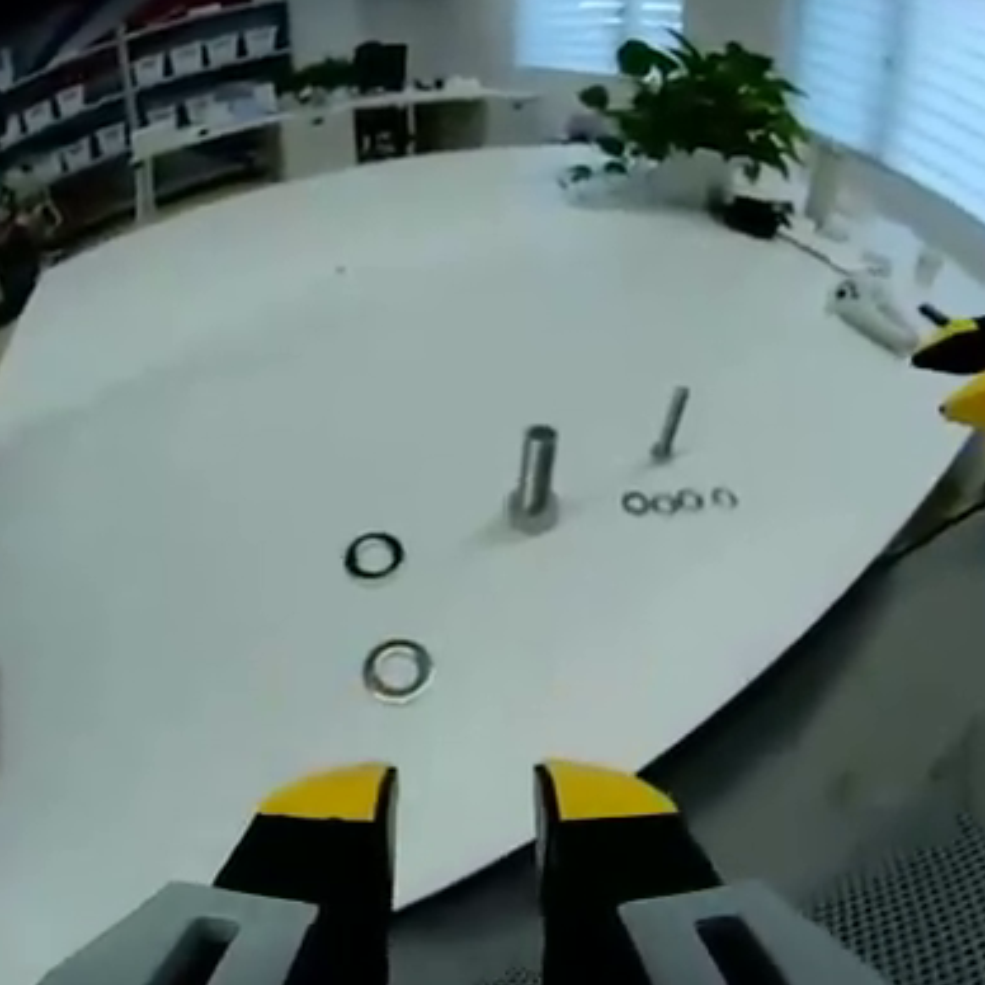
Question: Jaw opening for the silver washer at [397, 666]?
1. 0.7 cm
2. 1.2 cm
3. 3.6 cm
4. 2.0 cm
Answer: 3. 3.6 cm

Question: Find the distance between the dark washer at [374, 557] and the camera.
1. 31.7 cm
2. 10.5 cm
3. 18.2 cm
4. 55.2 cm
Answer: 1. 31.7 cm

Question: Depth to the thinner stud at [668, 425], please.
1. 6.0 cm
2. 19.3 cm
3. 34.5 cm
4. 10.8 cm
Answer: 3. 34.5 cm

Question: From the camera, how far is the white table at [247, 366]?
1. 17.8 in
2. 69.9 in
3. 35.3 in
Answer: 1. 17.8 in

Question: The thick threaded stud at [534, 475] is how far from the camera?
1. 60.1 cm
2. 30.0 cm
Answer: 2. 30.0 cm

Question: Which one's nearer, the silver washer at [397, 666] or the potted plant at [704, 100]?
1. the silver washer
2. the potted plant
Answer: 1. the silver washer

